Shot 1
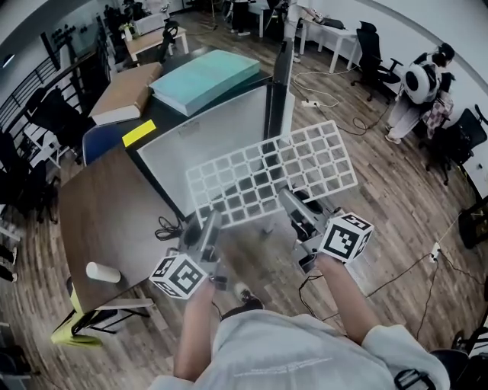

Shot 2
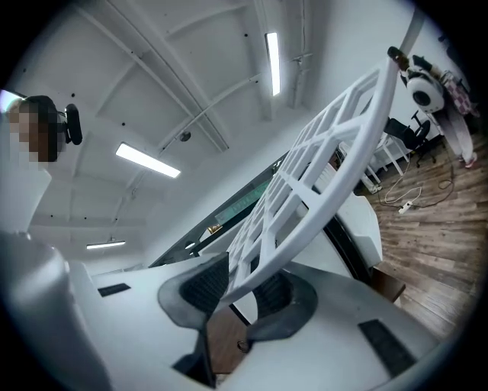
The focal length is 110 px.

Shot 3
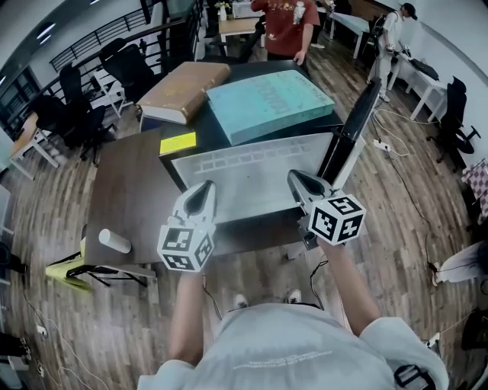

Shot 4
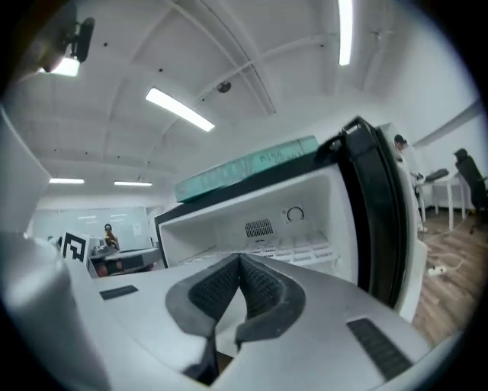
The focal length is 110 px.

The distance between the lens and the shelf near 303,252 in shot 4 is 0.2 m.
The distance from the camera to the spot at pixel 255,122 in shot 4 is 2.7 m.
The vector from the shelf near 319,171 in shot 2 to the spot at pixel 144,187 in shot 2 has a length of 3.7 m.
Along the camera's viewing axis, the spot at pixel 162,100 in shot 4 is 1.1 m out.
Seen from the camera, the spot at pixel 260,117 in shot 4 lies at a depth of 2.7 m.
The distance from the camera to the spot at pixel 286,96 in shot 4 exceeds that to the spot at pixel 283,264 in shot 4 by 2.0 m.
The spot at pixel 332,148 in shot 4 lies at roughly 0.1 m from the camera.
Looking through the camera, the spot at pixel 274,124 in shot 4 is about 2.5 m away.
